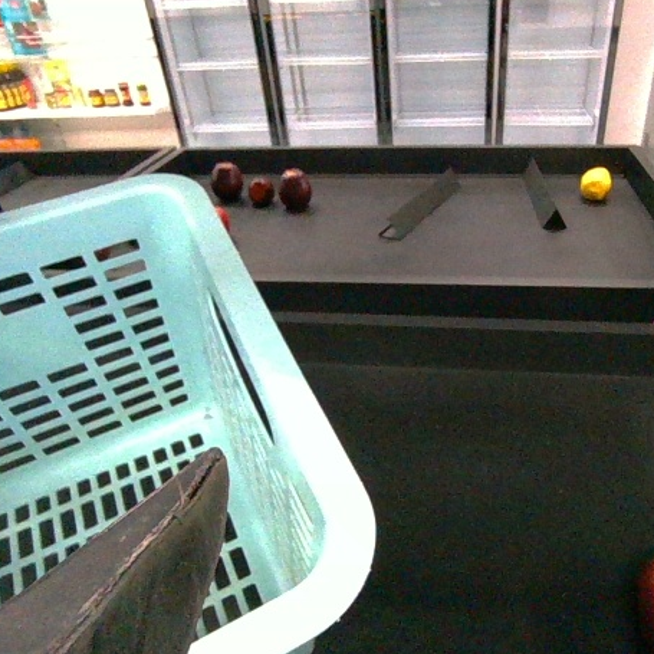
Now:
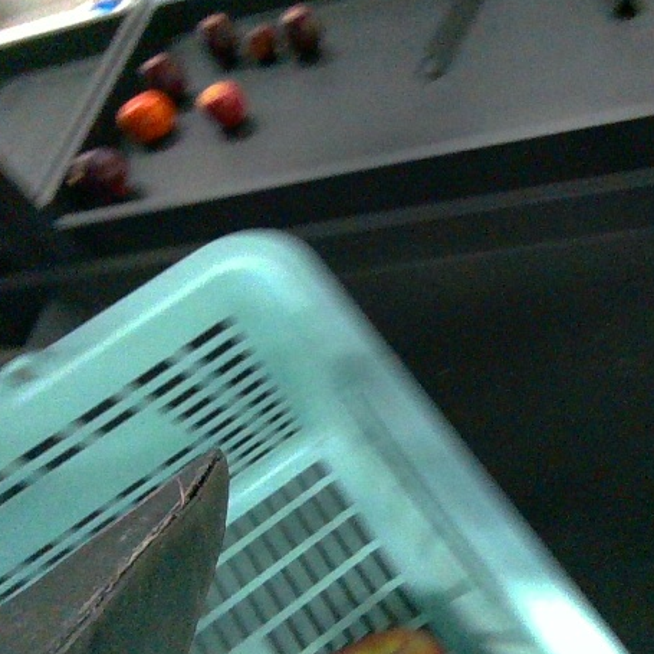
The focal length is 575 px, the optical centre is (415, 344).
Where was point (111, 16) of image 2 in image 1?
[144, 149]
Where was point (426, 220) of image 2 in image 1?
[344, 324]
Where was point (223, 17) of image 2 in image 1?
[233, 167]
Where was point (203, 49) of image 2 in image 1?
[211, 185]
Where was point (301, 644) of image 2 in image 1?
hidden
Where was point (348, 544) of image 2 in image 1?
hidden
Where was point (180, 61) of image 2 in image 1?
hidden
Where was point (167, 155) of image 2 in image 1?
hidden
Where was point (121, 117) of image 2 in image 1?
hidden
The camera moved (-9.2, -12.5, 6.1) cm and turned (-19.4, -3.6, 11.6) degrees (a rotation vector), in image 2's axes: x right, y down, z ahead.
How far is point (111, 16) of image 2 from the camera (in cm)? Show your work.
In image 1: (144, 149)
Lens distortion: small
Without the rotation = (144, 149) rotated by (19.4, 3.6, -11.6) degrees = (84, -24)
Disparity in y = -24 - 16 = -40 px
Pixels from centre = -24 - 344 = -368 px
Depth = (focal length * move down - pixels from centre * move ahead) / disparity = (575 * (-12.5) - (-368) * 6.1) / (-40) = (-7187.5 - (-2244.8)) / (-40) = -4942.7 / (-40) = 123.6 cm
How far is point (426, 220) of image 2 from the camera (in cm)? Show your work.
In image 1: (344, 324)
Lens distortion: small
Without the rotation = (344, 324) rotated by (19.4, 3.6, -11.6) degrees = (354, 133)
Disparity in y = 133 - 220 = -87 px
Pixels from centre = 133 - 344 = -211 px
Depth = (focal length * move down - pixels from centre * move ahead) / disparity = (575 * (-12.5) - (-211) * 6.1) / (-87) = (-7187.5 - (-1287.1)) / (-87) = -5900.4 / (-87) = 67.8 cm
